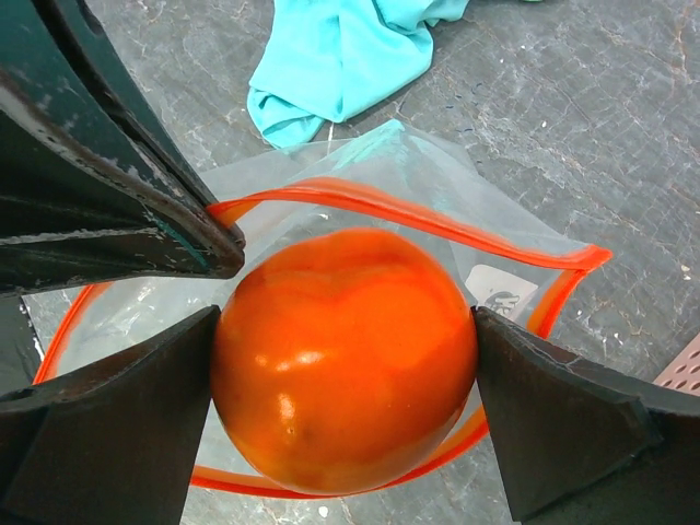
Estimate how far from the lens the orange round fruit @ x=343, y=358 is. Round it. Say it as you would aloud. Eleven centimetres
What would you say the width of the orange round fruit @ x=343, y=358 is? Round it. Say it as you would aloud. Eight centimetres
